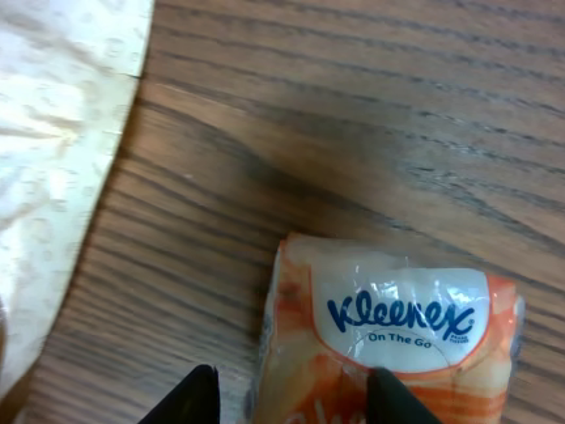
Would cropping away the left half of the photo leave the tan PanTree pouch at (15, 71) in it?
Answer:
no
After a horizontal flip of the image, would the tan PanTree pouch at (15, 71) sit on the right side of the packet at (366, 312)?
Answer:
yes
